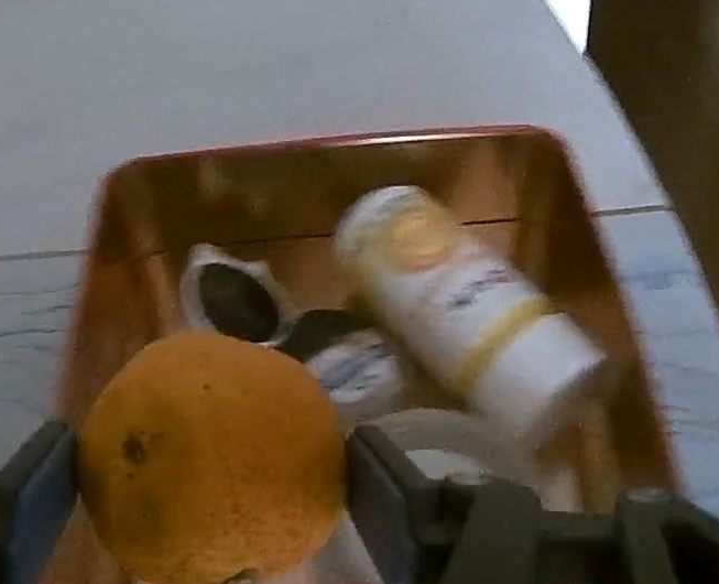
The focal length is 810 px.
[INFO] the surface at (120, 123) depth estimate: 17 inches
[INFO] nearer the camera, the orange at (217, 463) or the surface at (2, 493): the surface at (2, 493)
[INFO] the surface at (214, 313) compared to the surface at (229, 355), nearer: the surface at (229, 355)
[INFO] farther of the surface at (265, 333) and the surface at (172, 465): the surface at (265, 333)
